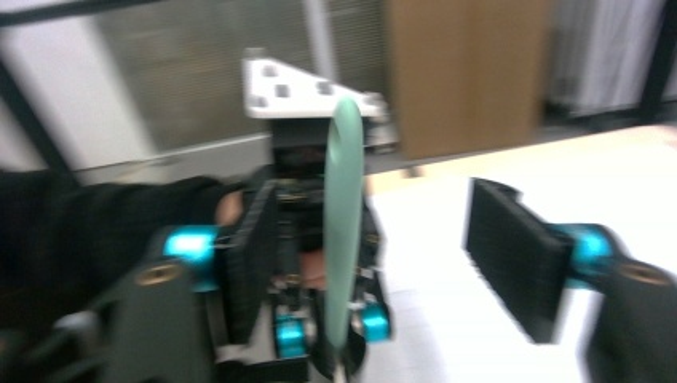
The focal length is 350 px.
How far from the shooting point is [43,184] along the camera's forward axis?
1.145 feet

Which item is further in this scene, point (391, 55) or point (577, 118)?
point (577, 118)

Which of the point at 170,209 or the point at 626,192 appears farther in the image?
the point at 626,192

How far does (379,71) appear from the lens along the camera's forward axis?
7.803 feet

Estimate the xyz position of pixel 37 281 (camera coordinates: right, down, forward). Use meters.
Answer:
(-0.286, 0.087, 0.327)

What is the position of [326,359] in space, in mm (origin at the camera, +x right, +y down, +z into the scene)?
(-5, 65, 132)

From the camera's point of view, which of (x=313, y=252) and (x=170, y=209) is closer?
(x=313, y=252)

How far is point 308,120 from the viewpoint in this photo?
17.5 centimetres

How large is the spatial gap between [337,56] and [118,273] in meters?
2.217

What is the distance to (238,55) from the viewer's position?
2.337 metres

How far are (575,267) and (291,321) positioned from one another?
10.9 centimetres

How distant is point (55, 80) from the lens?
231.3 centimetres

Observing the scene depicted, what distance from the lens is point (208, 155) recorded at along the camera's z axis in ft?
8.283

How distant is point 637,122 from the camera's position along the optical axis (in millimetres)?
1176

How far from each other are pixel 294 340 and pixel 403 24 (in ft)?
5.887

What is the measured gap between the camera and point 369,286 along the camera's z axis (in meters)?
0.166

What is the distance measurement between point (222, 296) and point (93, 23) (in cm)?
281.1

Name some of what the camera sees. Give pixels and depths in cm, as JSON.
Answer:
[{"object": "strip", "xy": [344, 222], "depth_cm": 9.2}]
